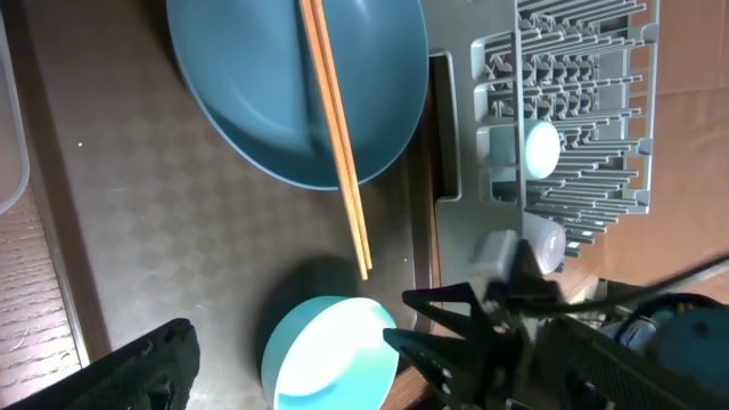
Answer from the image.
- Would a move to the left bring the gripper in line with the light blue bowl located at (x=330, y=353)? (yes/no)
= yes
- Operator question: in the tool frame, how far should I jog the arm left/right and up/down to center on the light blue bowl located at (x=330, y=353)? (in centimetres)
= 3.2 left, then 19.4 down
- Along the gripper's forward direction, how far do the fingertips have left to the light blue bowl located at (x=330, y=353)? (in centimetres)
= 16.9
